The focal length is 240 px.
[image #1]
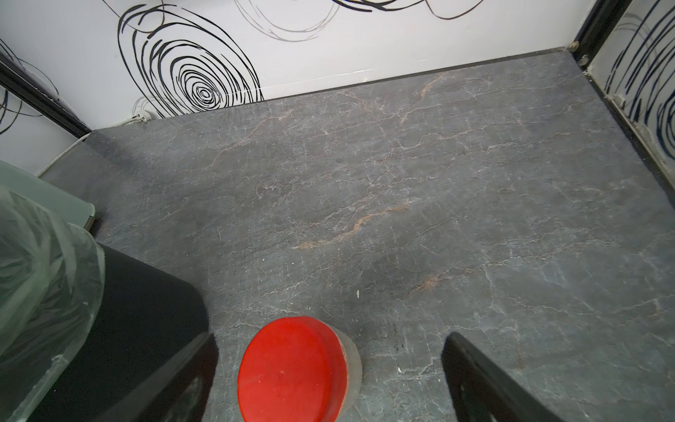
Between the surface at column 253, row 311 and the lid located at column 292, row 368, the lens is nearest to the lid located at column 292, row 368.
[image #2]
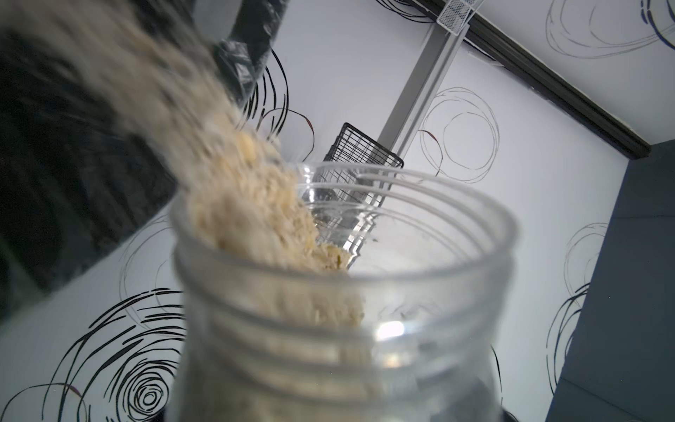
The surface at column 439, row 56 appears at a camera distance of 512 mm.
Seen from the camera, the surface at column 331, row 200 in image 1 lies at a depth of 362 mm.
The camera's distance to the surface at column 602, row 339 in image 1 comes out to 218 mm.
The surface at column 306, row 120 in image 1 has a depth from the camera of 466 mm.
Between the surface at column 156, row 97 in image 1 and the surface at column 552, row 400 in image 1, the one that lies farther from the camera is the surface at column 156, row 97 in image 1.
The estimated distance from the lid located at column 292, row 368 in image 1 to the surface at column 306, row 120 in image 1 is 410 mm.
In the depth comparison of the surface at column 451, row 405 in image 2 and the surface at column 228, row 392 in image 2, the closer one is the surface at column 451, row 405 in image 2.
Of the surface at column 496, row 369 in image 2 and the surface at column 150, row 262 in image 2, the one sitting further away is the surface at column 496, row 369 in image 2.
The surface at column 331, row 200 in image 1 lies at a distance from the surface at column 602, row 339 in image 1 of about 315 mm.
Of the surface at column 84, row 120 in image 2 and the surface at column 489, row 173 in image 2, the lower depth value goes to the surface at column 84, row 120 in image 2.
